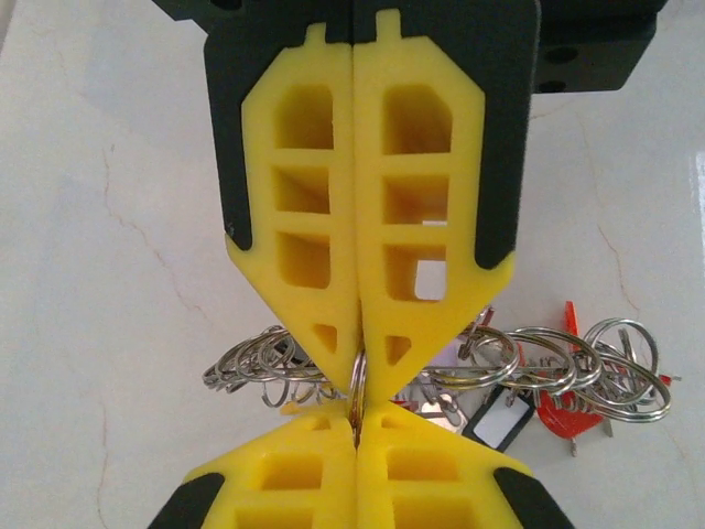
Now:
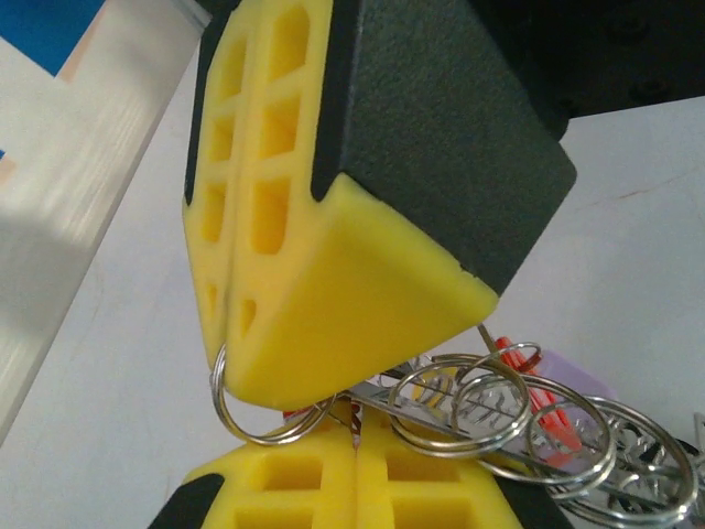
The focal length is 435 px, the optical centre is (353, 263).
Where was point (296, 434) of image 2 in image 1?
moved
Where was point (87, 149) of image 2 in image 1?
out of view
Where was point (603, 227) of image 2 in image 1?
hidden
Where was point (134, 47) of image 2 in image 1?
out of view
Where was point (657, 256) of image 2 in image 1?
[548, 175]
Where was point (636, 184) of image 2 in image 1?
[534, 107]
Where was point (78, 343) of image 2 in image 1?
out of view
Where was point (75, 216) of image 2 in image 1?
out of view
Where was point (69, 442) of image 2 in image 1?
out of view
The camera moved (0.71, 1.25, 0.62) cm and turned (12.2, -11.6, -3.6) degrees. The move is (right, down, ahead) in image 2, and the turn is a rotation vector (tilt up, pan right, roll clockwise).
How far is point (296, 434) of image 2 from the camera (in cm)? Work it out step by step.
Match in image 1: it moved, so can't triangulate
Estimated depth ~ 7.5 cm
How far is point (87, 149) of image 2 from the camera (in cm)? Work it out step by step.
Match in image 1: out of view, so can't triangulate
Estimated depth ~ 59.2 cm
